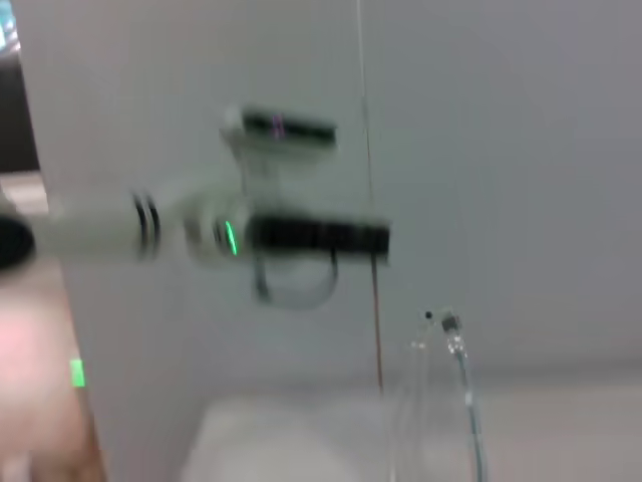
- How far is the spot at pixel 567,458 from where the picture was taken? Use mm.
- Roughly 606 mm.
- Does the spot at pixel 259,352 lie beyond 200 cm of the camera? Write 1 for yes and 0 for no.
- 0
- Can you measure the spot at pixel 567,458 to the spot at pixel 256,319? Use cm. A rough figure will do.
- approx 40 cm
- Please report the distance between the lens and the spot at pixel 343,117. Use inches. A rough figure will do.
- About 29 in.
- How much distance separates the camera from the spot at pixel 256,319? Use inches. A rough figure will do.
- Roughly 32 in from the viewpoint.
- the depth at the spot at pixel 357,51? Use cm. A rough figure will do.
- Roughly 71 cm.
